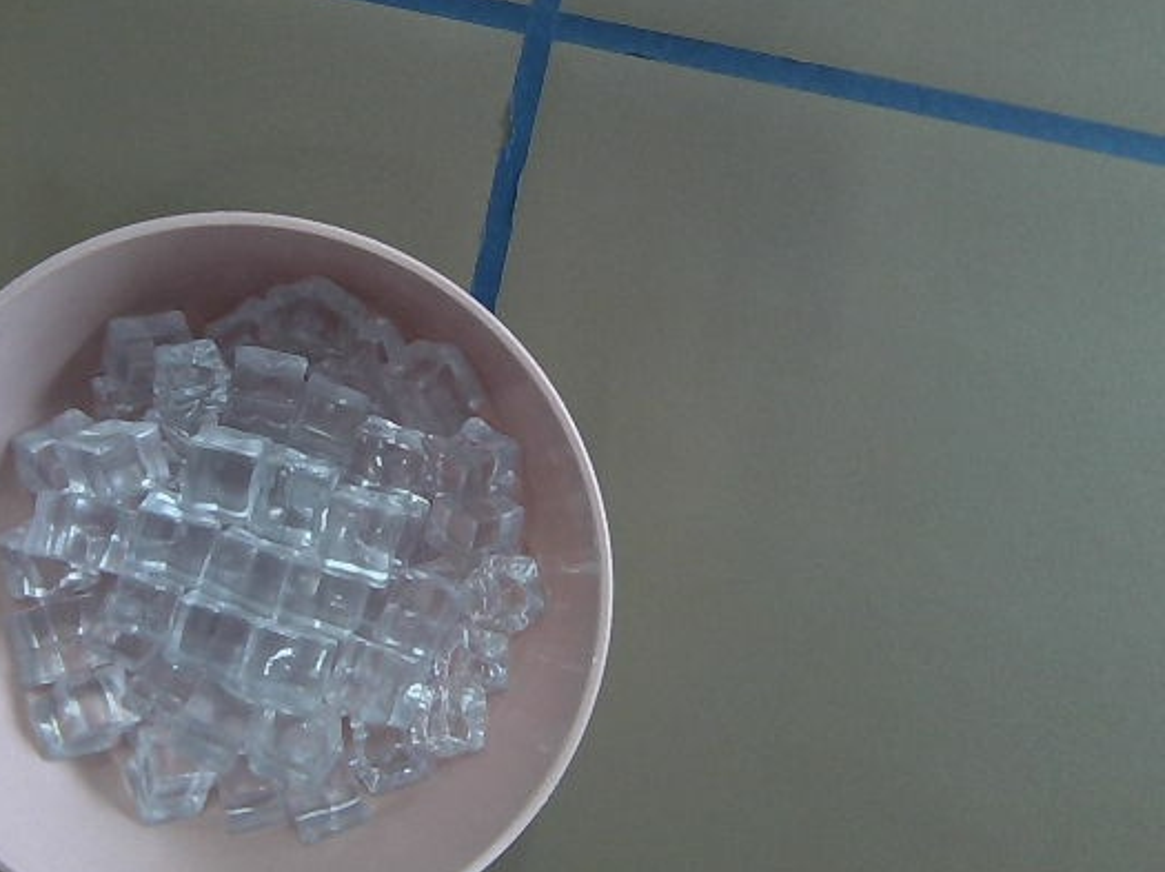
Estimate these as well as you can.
Depth of the ice at (x=78, y=717) from the viewer?
[A] 324 millimetres
[B] 202 millimetres
A
Any idea how wide the ice at (x=78, y=717) is?
[A] 27 millimetres
[B] 56 millimetres
[C] 229 millimetres
[D] 113 millimetres
A
